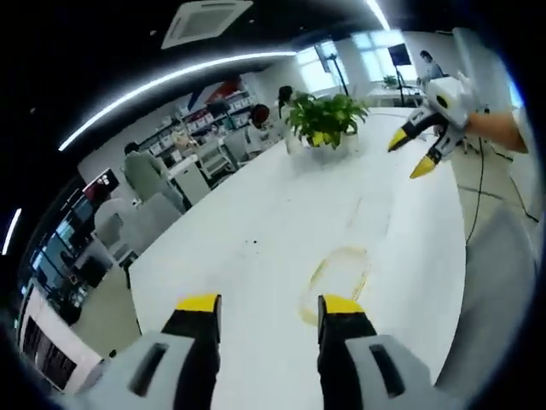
Please report the distance between the lens and the point at (170,311). Answer in centimetres. Number only. 43.9
Please report the distance between the lens and the point at (266,125). Answer in centimetres. Number only. 181.0
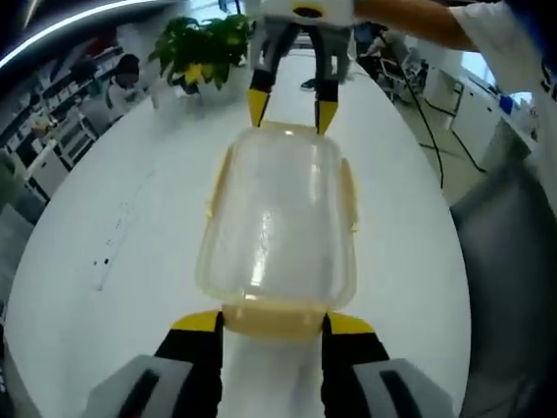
Please report the distance between the lens and the point at (418,290). Answer in centimetres. Number only. 20.9
Please report the distance between the lens and the point at (100,214). Answer in centimetres. Number only. 34.1
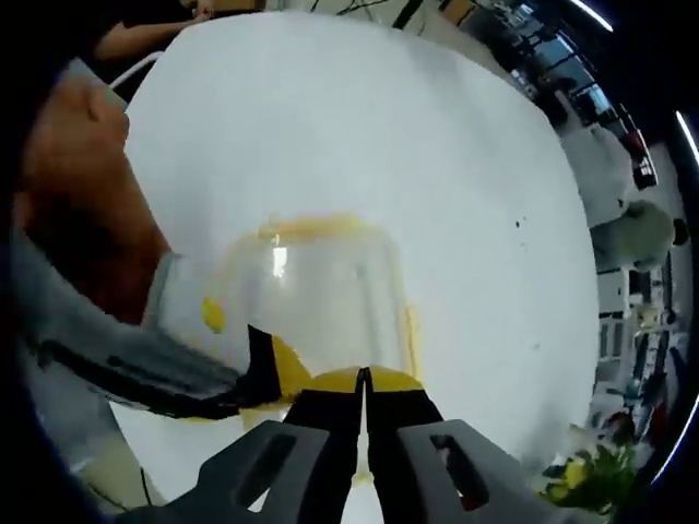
Please report the distance between the lens and the point at (293,312). Answer in centimetres. Number only. 18.8
Please report the distance between the lens and the point at (351,149). Answer in centimetres. Number only. 22.5
